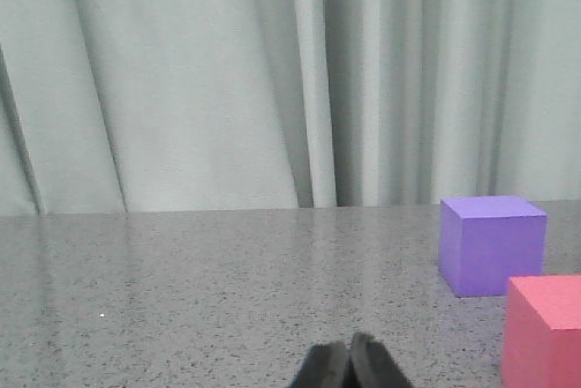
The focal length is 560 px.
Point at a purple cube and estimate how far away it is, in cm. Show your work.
Pixel: (491, 234)
Opposite edges: (439, 245), (543, 245)
Span in the image = 543 − 439 = 104 px
True span ≈ 7.9 cm
Distance from the camera = focal length × true span ÷ span in the image = 560 × 7.9 ÷ 104 = 42.5 cm
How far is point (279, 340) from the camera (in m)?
0.354
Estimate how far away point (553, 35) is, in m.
0.624
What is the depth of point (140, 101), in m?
0.622
